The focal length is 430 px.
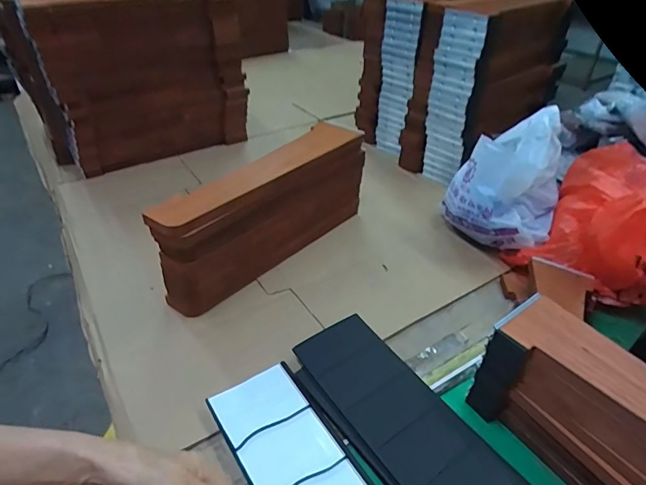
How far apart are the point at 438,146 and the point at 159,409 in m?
0.662

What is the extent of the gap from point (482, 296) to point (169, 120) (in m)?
0.699

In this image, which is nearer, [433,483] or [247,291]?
[433,483]

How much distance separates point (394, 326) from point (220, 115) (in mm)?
637

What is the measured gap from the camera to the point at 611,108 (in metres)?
0.660

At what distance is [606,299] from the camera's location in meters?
0.590

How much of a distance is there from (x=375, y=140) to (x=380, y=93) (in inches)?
4.22

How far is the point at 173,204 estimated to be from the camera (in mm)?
494

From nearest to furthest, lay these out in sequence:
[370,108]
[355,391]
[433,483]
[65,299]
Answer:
[433,483]
[355,391]
[370,108]
[65,299]

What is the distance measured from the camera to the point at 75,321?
150.0 centimetres

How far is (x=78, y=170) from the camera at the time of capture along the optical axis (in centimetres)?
86.0

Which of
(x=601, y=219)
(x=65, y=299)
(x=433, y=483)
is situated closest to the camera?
(x=433, y=483)

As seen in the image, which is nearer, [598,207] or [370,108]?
[598,207]

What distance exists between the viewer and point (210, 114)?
0.939 metres

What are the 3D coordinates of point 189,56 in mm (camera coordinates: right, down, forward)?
(-279, -387, 892)

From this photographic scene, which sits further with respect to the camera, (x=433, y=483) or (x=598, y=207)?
(x=598, y=207)

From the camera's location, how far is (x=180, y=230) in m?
0.467

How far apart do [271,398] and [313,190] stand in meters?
0.305

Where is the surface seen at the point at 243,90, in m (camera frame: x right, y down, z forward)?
(-0.176, -0.335, 0.947)

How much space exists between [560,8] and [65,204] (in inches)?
39.25

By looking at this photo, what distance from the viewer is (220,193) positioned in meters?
0.505

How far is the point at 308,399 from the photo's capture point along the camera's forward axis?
18.56 inches

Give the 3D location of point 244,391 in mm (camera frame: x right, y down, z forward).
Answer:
(-86, 163, 470)
